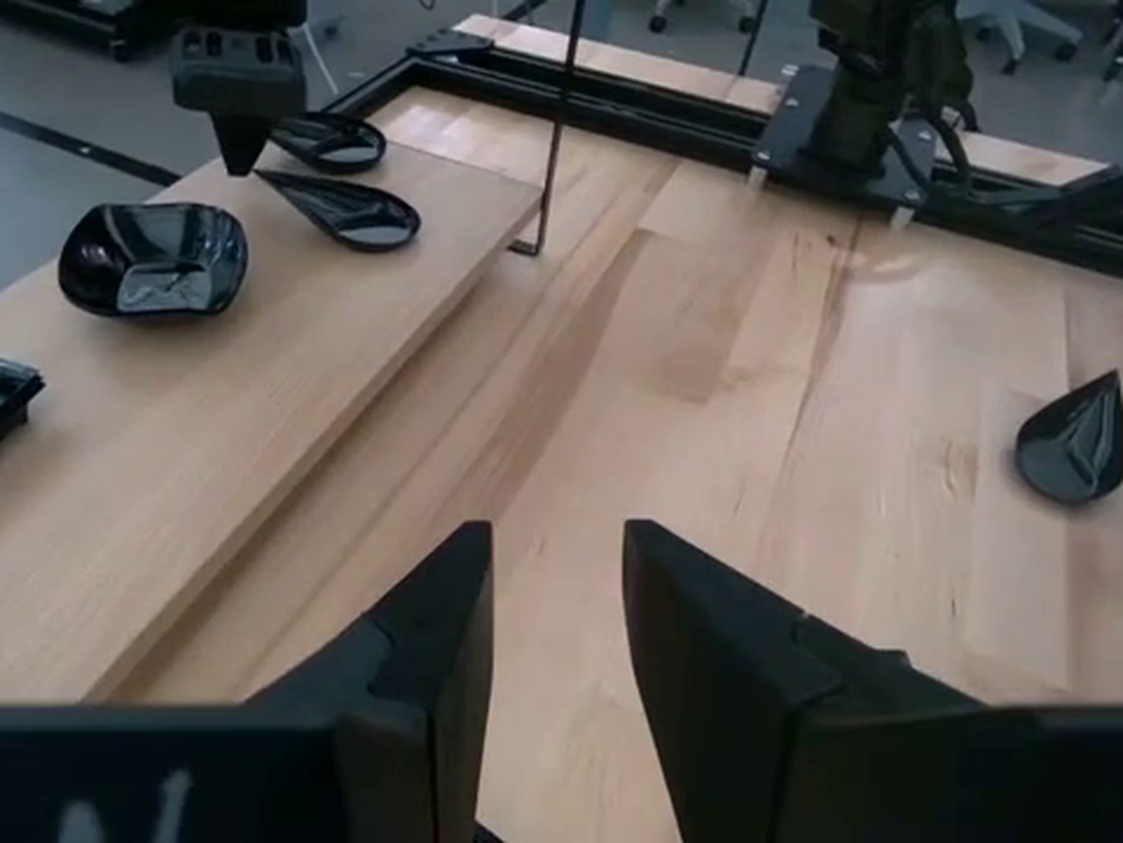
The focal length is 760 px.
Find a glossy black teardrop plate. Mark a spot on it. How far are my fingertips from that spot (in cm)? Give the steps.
Where the fingertips would meet: pixel (565, 560), depth ≈ 11.0 cm
Glossy black teardrop plate: pixel (1075, 434), depth ≈ 39.0 cm
Forward = object depth - fingertip depth = 39.0 - 11.0 = 28.0 cm
Right of the fingertips ≈ 29.2 cm
Down from the fingertips ≈ -1.6 cm
Total distance = sqrt(forward^2 + right^2 + down^2) = sqrt(28.0^2 + 29.2^2 + (-1.6)^2) = 40.5 cm
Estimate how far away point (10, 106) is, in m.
2.395
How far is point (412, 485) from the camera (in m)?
0.363
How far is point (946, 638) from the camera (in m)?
0.324
